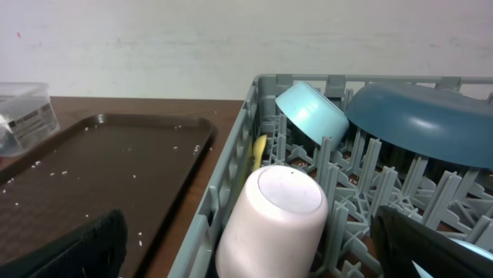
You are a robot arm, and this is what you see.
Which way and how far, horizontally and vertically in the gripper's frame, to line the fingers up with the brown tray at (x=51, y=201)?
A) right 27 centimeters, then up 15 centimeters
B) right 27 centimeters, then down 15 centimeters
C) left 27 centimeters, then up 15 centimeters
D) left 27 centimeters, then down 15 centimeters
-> D
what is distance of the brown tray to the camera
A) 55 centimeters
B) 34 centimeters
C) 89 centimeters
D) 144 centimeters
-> B
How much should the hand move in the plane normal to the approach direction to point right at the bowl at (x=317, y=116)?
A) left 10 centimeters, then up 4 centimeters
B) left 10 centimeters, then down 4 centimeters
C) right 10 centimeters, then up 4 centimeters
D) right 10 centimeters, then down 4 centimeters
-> D
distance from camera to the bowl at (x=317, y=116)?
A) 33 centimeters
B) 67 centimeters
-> A
